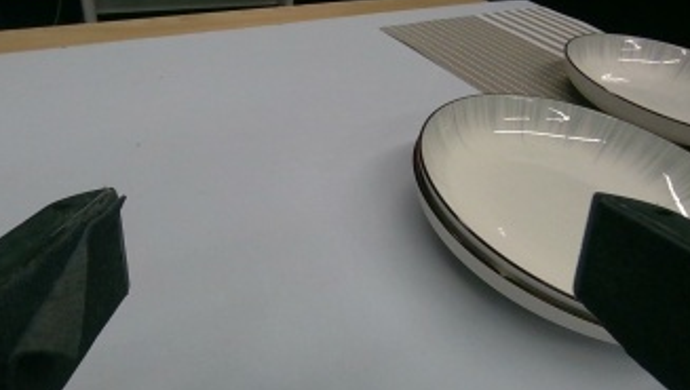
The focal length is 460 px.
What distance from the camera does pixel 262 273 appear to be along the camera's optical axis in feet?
0.697

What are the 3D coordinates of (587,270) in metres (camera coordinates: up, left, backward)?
(-0.015, -0.047, -0.093)

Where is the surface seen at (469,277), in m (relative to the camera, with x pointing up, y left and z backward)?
(-0.041, -0.061, -0.236)

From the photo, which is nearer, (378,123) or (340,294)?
(340,294)

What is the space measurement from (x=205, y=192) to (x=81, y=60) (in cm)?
18.9

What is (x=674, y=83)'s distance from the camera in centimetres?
47.3

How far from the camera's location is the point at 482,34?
515 millimetres

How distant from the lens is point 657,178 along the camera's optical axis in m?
0.297

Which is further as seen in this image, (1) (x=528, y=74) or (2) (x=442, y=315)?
(1) (x=528, y=74)

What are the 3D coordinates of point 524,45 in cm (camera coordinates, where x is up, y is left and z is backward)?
(16.2, -19.2, -50.6)

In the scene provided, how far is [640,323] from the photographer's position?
0.270 ft

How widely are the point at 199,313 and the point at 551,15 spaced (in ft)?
1.983

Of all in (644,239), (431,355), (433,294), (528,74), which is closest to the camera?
(644,239)

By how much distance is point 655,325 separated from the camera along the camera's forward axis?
0.261 feet

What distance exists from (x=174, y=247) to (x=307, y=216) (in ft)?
0.235

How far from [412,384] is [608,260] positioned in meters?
0.117

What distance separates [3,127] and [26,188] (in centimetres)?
6.6

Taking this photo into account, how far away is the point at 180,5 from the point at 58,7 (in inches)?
15.73

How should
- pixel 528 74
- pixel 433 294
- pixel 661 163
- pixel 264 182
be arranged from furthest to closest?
1. pixel 528 74
2. pixel 661 163
3. pixel 264 182
4. pixel 433 294

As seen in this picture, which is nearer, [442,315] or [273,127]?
[442,315]

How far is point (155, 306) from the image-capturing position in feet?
0.615

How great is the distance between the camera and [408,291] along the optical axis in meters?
0.221

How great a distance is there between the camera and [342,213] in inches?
10.03
